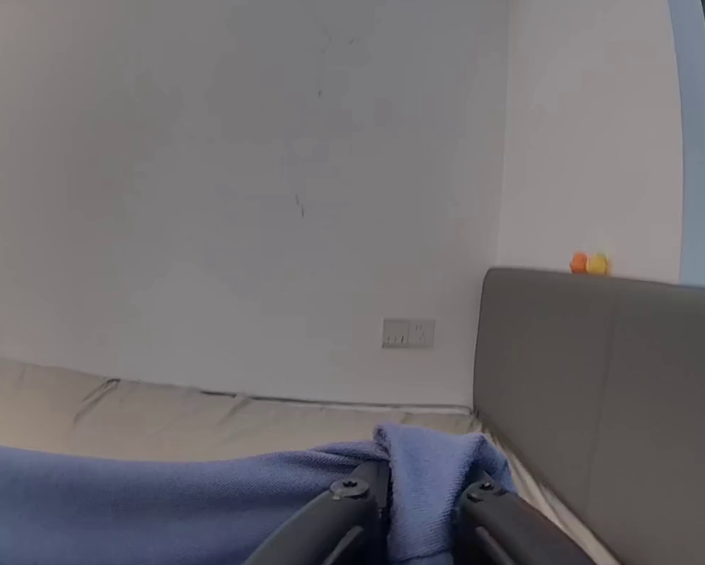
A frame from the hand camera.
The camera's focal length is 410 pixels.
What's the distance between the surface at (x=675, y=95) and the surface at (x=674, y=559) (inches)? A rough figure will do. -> 30
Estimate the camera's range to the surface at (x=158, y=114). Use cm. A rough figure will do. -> 125
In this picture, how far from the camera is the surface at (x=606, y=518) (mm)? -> 519
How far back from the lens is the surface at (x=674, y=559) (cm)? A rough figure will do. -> 35
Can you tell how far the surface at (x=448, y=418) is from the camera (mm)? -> 1232
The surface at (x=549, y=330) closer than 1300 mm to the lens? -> yes
